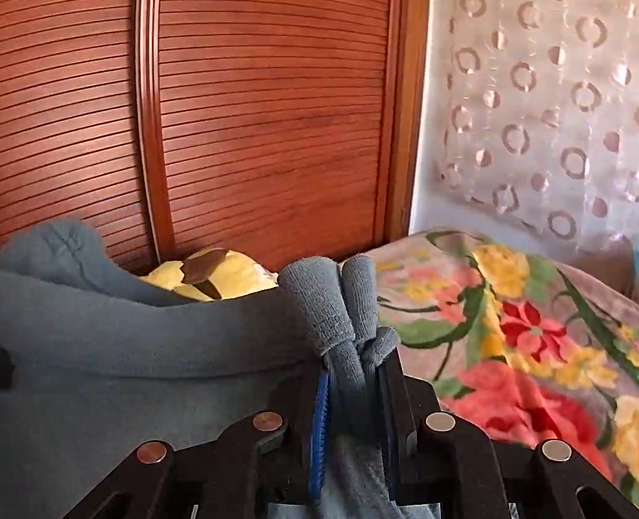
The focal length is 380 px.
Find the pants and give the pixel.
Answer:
[109, 363]

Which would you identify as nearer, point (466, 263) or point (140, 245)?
point (140, 245)

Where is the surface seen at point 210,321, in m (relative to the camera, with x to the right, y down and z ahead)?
(-0.051, 0.029, 0.173)

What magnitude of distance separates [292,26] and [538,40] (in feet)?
4.25

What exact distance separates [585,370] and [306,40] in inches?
39.44

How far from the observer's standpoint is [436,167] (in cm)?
203.8

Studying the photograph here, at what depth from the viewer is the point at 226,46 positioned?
0.70 metres

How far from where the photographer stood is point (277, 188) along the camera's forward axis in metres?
0.94

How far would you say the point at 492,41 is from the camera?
1.53 m

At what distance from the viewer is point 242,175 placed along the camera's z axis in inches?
33.95

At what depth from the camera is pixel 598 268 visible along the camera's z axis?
144.7 cm

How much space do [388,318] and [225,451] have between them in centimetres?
73.9

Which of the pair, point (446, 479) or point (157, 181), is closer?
point (446, 479)

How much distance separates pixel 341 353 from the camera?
106 mm

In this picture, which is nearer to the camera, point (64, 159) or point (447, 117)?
point (64, 159)

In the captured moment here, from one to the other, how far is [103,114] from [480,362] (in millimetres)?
896

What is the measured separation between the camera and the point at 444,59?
1.77 metres

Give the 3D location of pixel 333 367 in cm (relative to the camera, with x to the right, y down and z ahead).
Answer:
(0.4, 3.0, 10.5)
